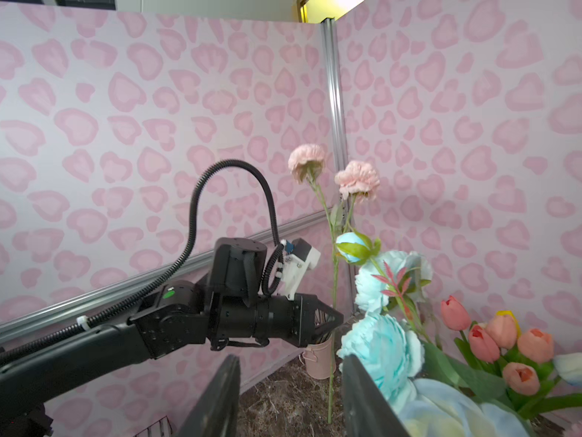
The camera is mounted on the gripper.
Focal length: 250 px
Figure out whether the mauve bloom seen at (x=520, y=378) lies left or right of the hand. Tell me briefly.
Right!
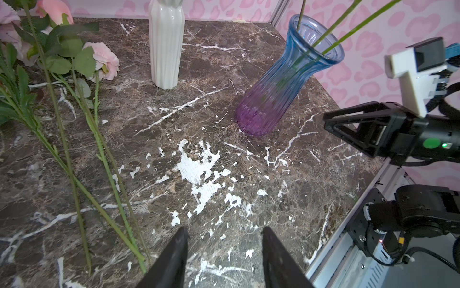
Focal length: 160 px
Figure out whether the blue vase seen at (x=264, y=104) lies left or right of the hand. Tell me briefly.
Right!
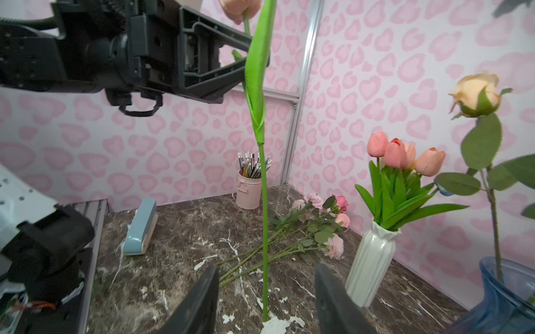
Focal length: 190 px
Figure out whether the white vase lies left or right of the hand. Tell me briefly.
Right!
